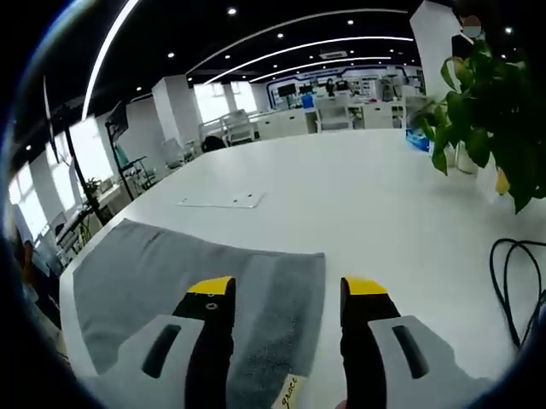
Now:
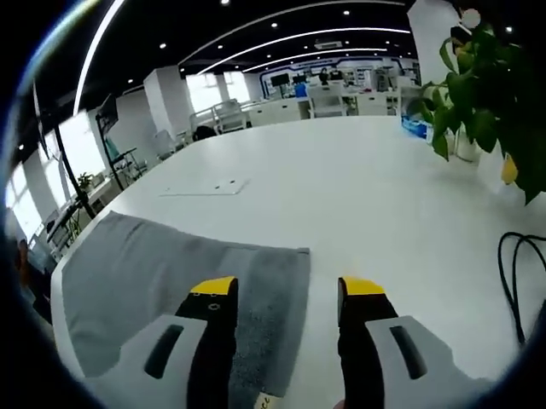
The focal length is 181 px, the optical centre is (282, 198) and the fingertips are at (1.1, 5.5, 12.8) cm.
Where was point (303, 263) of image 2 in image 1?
[320, 266]
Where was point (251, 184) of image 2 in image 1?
[267, 198]
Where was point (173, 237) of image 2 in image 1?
[195, 245]
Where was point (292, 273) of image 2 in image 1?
[309, 275]
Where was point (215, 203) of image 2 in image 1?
[233, 215]
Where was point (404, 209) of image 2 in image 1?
[406, 220]
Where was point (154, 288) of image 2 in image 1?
[178, 292]
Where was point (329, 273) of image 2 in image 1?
[341, 274]
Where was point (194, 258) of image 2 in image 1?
[219, 264]
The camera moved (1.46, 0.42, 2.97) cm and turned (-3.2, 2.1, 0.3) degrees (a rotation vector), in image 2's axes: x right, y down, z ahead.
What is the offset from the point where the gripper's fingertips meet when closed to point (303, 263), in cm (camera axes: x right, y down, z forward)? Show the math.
Same point in image 1: (320, 266)
Lens distortion: small
Without the rotation = (320, 266) rotated by (3.2, -2.1, -0.3) degrees = (313, 254)
Disparity in x = 313 - 303 = 10 px
Pixels from centre = 313 - 282 = 31 px
Depth = (focal length * move right - pixels from centre * move ahead) / disparity = (181 * 1.46 - 31 * 2.97) / 10 = (264.26 - 92.07) / 10 = 172.19 / 10 = 17.2 cm
Right of the camera ≈ 2.1 cm
Down from the camera ≈ 6.5 cm
From the fingertips = (right, down, depth) - fingertips = (2.1, 6.5, 17.2) - (1.1, 5.5, 12.8) = (1.0, 1.0, 4.4) cm
If I closed now, would that point be between the fingertips? no
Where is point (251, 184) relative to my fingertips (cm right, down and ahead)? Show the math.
Same point in image 1: (267, 198)
Lens distortion: small
Without the rotation = (267, 198) rotated by (3.2, -2.1, -0.3) degrees = (260, 188)
Disparity in x = 260 - 251 = 9 px, too small to triangulate
Estimated depth ≈ 33.1 cm
Right of the camera ≈ -5.8 cm
Down from the camera ≈ -2.7 cm
From the fingertips = (right, down, depth) - fingertips = (-5.8, -2.7, 33.1) - (1.1, 5.5, 12.8) = (-6.9, -8.2, 20.3) cm
If I closed now, would that point be between the fingertips? no
